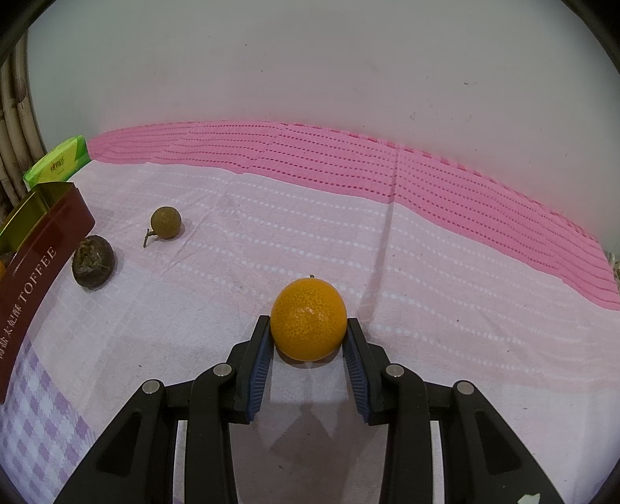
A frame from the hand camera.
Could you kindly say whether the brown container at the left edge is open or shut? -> It is open
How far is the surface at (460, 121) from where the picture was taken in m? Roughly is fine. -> 0.24 m from the camera.
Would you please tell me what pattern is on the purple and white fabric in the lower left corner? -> A checked pattern
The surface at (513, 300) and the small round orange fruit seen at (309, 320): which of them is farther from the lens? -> The surface at (513, 300) is farther.
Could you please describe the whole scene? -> A black two-fingered gripper is positioned around an orange fruit on a cloth-covered surface, with a plain pale wall behind. To the left are a dark round fruit-like item, a smaller brownish-green round item with a stem, a brown container with lettering and a bright green packet.
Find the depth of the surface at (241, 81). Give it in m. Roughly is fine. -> Around 0.29 m.
